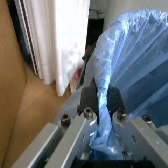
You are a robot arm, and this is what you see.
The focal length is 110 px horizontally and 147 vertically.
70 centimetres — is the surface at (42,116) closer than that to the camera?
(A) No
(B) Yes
(B)
